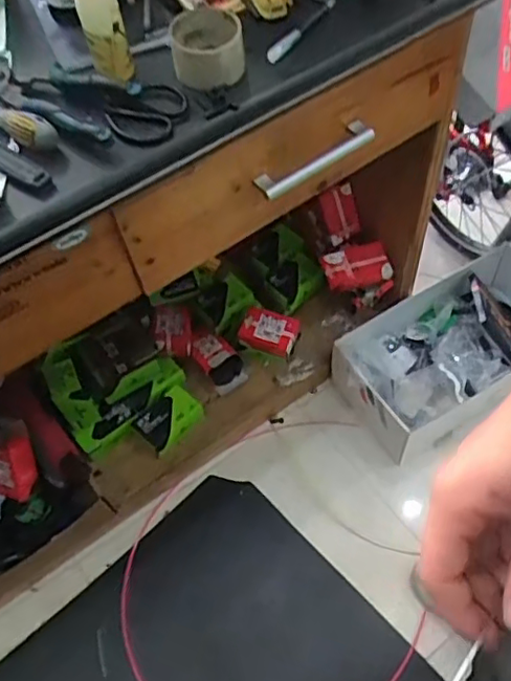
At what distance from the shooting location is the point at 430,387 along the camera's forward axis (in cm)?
137.1

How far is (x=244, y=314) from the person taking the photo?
4.585 ft

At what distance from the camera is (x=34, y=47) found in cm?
92.5

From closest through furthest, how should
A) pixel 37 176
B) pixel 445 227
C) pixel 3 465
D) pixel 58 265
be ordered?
1. pixel 37 176
2. pixel 58 265
3. pixel 3 465
4. pixel 445 227

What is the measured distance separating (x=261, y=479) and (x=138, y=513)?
272mm

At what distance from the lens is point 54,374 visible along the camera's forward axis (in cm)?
129.3

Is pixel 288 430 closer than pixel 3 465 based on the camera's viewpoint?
No

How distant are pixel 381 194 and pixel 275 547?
2.453 feet

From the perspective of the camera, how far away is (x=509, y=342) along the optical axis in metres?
1.428

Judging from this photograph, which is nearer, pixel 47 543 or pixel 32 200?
pixel 32 200

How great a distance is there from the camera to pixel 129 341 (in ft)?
4.359

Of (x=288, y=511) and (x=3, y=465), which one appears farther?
(x=288, y=511)

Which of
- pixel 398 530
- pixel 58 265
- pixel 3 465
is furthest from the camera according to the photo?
pixel 398 530

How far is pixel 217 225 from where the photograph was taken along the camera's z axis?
0.881 m

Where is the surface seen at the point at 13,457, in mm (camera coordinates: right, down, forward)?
(-441, 217, 1212)

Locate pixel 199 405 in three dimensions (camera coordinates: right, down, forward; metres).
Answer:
(-0.116, 0.140, 1.369)

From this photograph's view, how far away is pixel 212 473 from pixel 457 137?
934mm

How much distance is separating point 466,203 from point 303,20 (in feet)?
2.686

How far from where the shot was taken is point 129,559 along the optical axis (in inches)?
53.82

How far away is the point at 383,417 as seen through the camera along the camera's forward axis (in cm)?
131.8

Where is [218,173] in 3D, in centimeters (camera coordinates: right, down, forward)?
(-4.3, -19.9, 82.4)

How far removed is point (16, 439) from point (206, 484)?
0.412 m

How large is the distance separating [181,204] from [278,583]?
0.852 m
